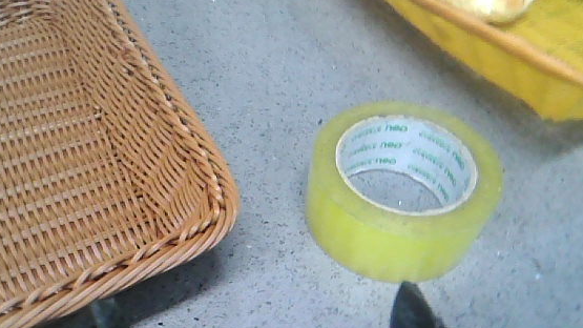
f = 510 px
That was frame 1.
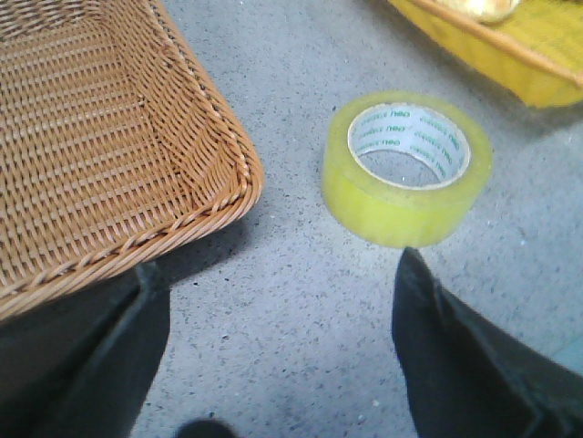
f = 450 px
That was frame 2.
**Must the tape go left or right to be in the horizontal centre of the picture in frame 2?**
Left.

